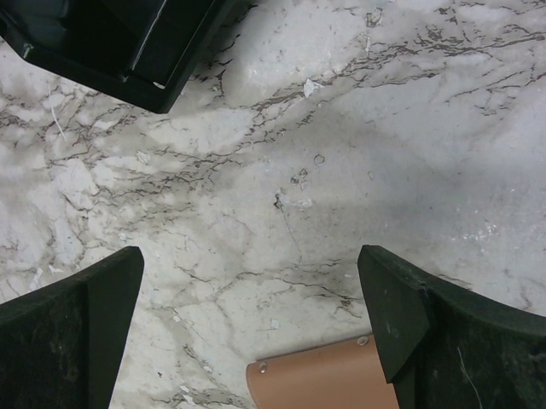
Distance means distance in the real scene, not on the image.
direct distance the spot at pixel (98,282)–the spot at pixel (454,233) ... 16.1 cm
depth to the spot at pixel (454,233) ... 18.4 cm
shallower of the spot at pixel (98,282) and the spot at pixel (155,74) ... the spot at pixel (98,282)
